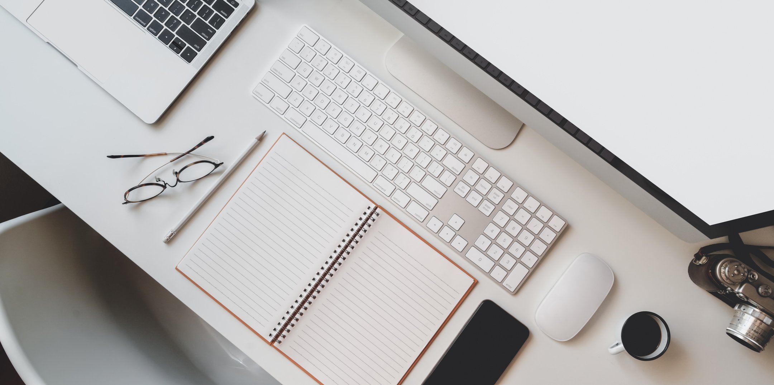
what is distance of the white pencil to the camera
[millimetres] 648
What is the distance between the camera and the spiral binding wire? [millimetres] 638
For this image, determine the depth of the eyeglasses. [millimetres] 652
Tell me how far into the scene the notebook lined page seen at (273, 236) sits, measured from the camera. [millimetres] 648
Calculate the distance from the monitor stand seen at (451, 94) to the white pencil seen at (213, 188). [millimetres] 323
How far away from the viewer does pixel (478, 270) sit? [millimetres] 645
